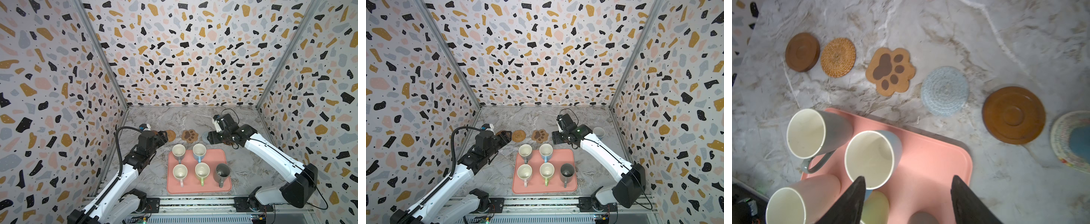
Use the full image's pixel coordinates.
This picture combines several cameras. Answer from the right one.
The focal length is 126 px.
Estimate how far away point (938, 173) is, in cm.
27.1
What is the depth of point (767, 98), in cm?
38.1
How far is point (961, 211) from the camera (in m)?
0.080
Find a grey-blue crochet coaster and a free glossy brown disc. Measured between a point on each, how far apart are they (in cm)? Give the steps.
Grey-blue crochet coaster: pixel (945, 91), depth ≈ 28.2 cm
Free glossy brown disc: pixel (1013, 115), depth ≈ 25.2 cm
Difference across the image ≈ 13.9 cm
Depth difference = 28.2 − 25.2 = 3.0 cm
Total distance = √(difference across the image² + depth difference²) = √(13.9² + 3.0²) = 14.2 cm
